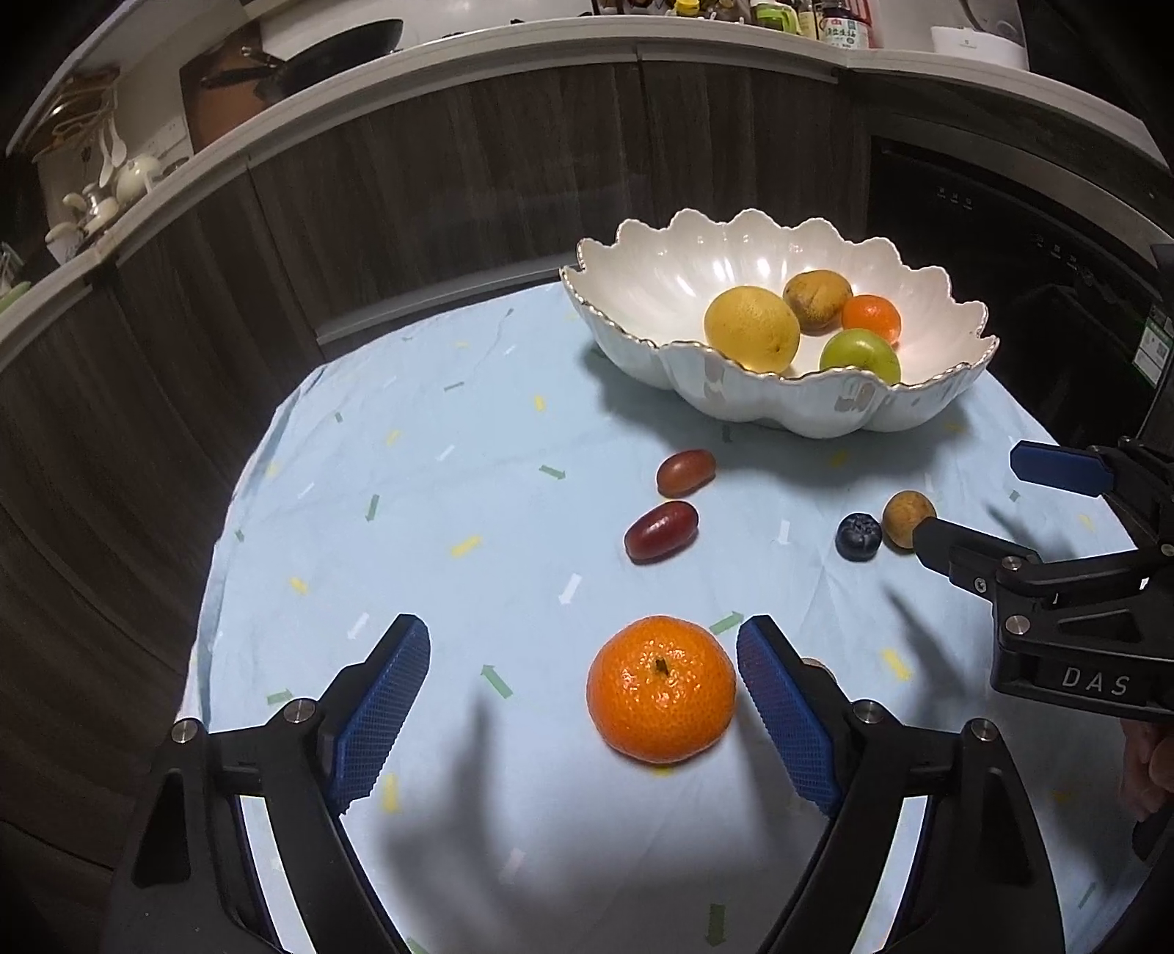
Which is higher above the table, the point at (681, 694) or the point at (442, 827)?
the point at (681, 694)
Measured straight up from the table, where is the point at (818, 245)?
58 mm
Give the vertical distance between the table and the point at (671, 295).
17 mm
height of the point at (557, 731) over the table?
0 mm
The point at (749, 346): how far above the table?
42 mm
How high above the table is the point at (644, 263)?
42 mm
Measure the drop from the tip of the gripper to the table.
38 mm
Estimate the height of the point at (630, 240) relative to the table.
59 mm
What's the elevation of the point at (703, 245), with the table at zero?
47 mm
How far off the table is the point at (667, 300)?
16 mm
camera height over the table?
157 mm
